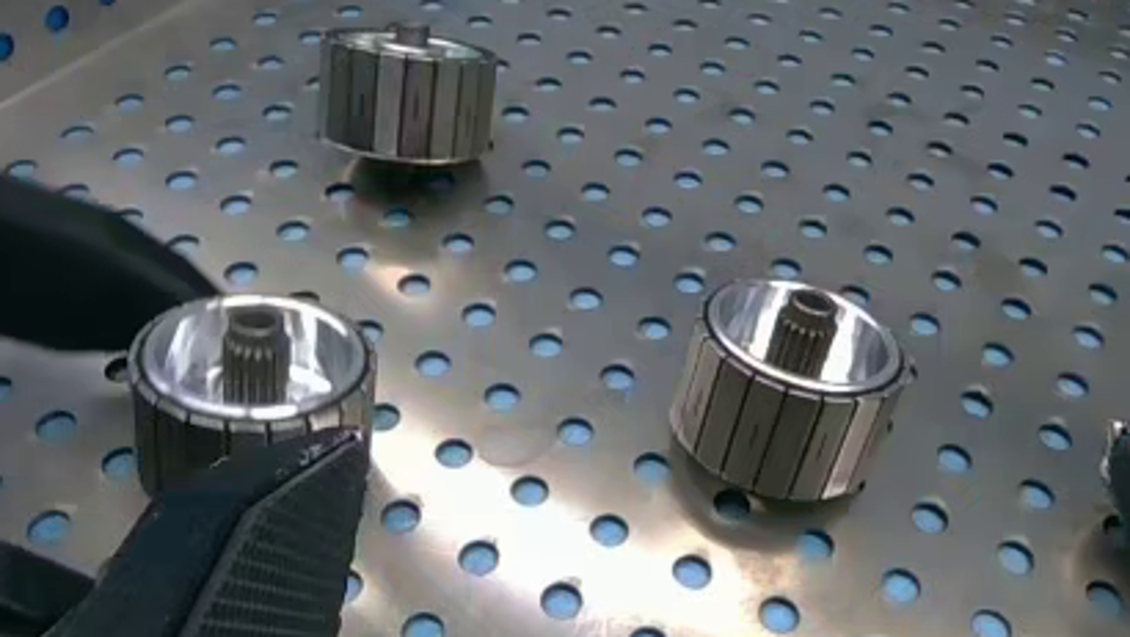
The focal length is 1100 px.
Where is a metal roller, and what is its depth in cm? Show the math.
Location: (789, 384)
Opposite edges: (689, 348), (887, 433)
Size in pixels = sqrt((887 - 689)**2 + (433 - 348)**2) = 215 px
Real size ~ 3.9 cm
Depth = focal length * real size / size in pixels = 1100 * 3.9 / 215 = 20.0 cm
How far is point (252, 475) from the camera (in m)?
0.084
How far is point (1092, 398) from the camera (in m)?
0.238
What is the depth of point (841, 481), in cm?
20.3
